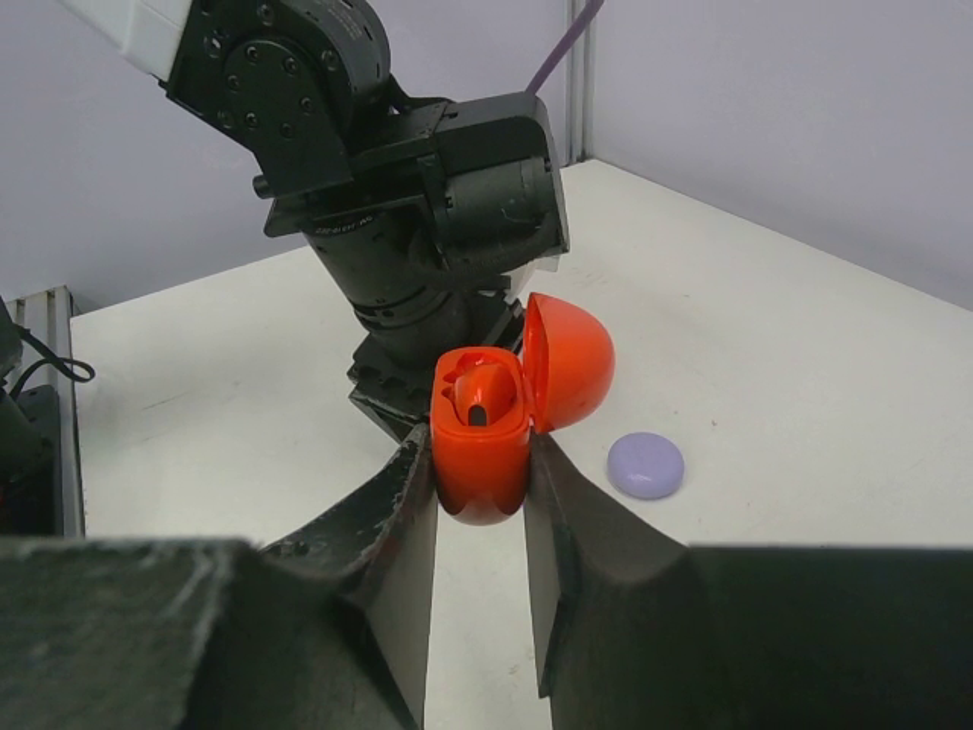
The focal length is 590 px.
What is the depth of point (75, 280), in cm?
67.6
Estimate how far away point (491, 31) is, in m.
0.777
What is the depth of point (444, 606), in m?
0.333
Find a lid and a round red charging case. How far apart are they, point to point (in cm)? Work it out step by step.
Lid: pixel (569, 350), depth: about 11.3 cm
Round red charging case: pixel (491, 396), depth: about 11.8 cm
Offset across the image: about 1.7 cm
Depth offset = 11.8 - 11.3 = 0.5 cm
Distance = sqrt(offset across the image^2 + depth offset^2) = sqrt(1.7^2 + 0.5^2) = 1.8 cm
